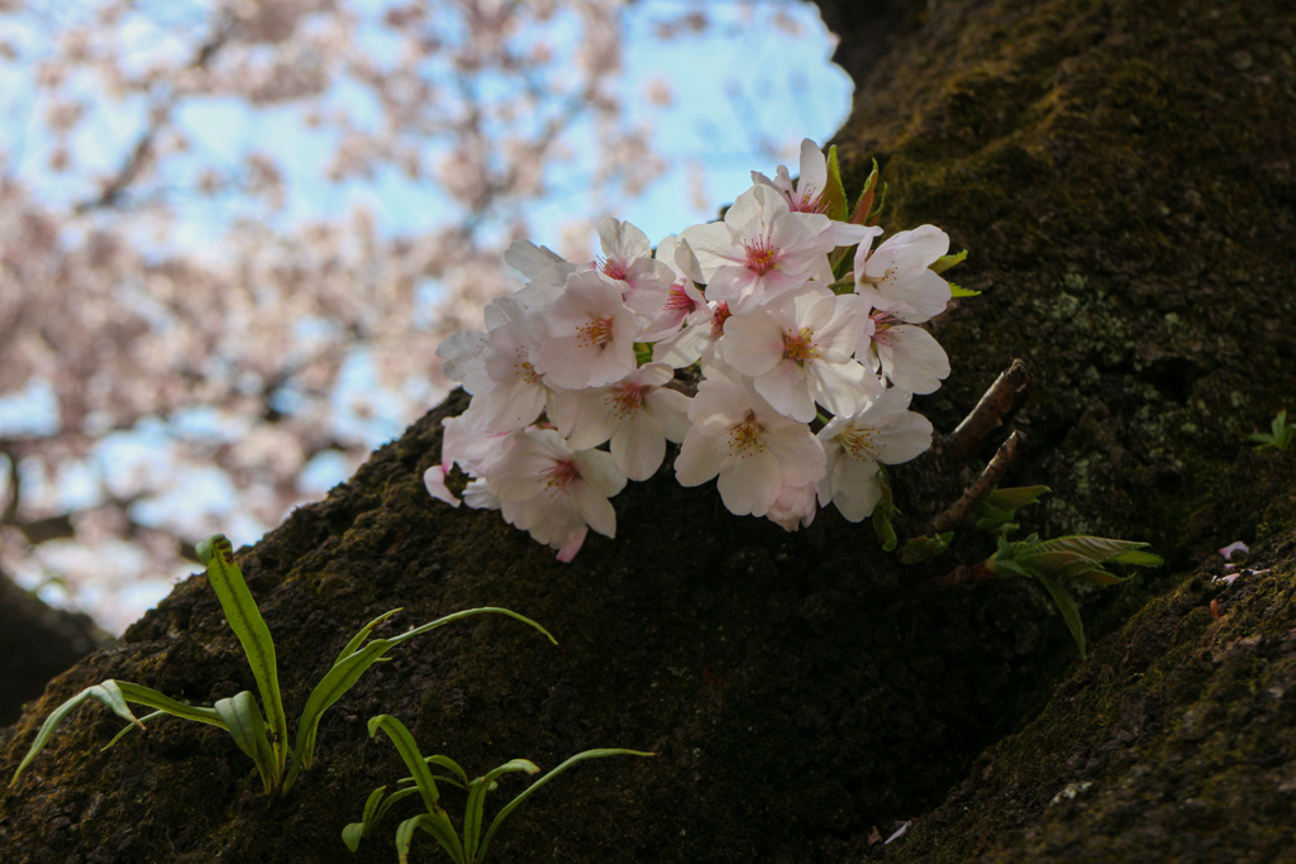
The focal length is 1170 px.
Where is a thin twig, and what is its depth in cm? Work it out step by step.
Pixel: (978, 486)
Endpoints: (935, 533), (1023, 437)
Apparent size = sqrt((1023 - 935)^2 + (533 - 437)^2) = 130 px
Real size: about 2.9 cm
Distance = focal length * real size / apparent size = 1170 * 2.9 / 130 = 26.1 cm
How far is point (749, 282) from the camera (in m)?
0.238
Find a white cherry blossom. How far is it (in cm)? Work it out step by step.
Pixel: (804, 353)
Endpoints: (724, 328), (880, 383)
Apparent size = sqrt((880 - 724)^2 + (383 - 328)^2) = 165 px
Real size: about 3.3 cm
Distance = focal length * real size / apparent size = 1170 * 3.3 / 165 = 23.4 cm
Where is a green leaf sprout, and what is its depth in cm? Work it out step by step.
Pixel: (262, 662)
Endpoints: (41, 728), (542, 628)
Apparent size = sqrt((542 - 41)^2 + (728 - 628)^2) = 511 px
Real size: about 10.5 cm
Distance = focal length * real size / apparent size = 1170 * 10.5 / 511 = 24.0 cm
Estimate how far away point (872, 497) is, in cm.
25.1
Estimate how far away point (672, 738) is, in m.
0.255
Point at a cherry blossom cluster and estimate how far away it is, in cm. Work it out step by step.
Pixel: (743, 349)
Endpoints: (443, 439), (949, 300)
Apparent size = sqrt((949 - 443)^2 + (439 - 300)^2) = 525 px
Real size: about 10.9 cm
Distance = focal length * real size / apparent size = 1170 * 10.9 / 525 = 24.3 cm
